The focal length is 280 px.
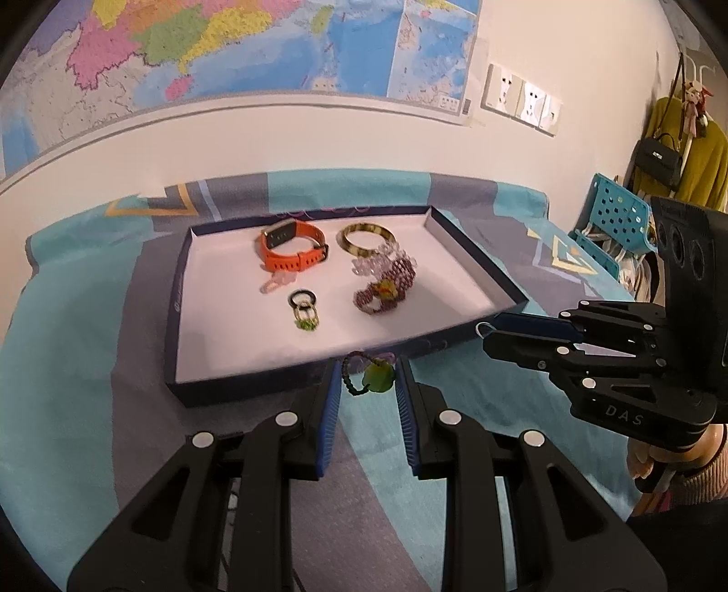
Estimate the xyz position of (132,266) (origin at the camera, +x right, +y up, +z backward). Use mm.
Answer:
(-255, 31, -225)

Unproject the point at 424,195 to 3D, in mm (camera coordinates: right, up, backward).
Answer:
(95, 161, -429)

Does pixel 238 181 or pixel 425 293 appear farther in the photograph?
pixel 238 181

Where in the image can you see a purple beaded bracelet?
[387, 285]

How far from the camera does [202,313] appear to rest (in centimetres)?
20.3

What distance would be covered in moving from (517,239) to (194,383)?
44.7cm

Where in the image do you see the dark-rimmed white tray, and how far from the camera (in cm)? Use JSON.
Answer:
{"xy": [255, 337], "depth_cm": 19.7}

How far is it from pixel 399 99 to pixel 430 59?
3.32 inches

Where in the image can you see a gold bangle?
[367,239]

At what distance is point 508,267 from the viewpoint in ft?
1.07

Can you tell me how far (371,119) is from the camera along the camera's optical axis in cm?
33.7

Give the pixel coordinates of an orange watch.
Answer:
(294, 248)

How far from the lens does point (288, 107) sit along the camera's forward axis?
0.29 meters

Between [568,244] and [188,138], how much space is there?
0.64m

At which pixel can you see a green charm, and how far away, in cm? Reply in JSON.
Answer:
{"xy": [370, 377], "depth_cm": 12.2}

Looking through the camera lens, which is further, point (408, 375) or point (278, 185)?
point (278, 185)

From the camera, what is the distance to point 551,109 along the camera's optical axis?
39.7 centimetres

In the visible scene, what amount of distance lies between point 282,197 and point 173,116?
0.19 m

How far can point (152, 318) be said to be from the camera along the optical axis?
0.19m

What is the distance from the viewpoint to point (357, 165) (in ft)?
1.24

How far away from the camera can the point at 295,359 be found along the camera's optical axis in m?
0.19

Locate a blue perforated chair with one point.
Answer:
(614, 214)

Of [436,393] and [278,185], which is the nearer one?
[436,393]
